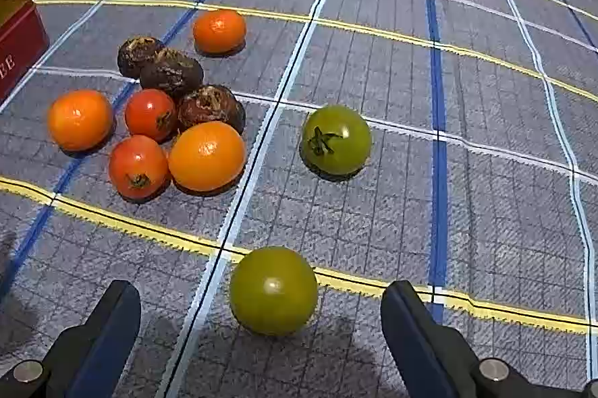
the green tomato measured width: 0.036 meters
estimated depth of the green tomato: 0.154 meters
